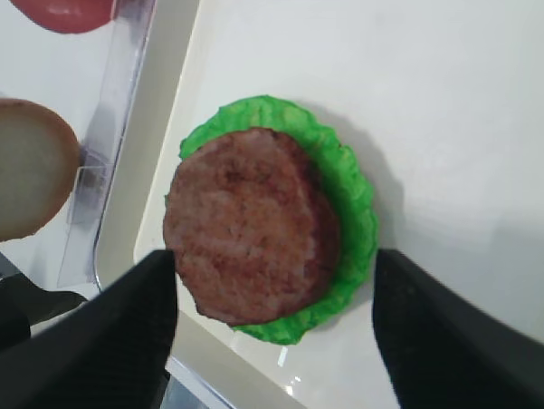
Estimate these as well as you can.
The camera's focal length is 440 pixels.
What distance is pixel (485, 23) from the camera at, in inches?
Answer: Roughly 7.0in from the viewpoint.
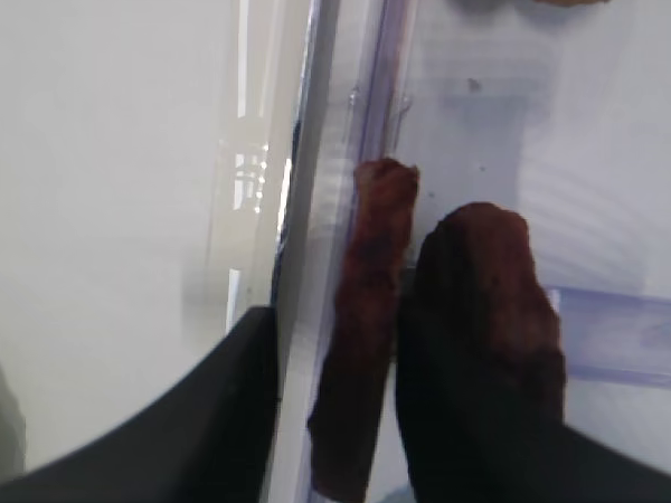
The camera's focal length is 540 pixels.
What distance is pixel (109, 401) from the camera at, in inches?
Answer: Roughly 7.9in from the viewpoint.
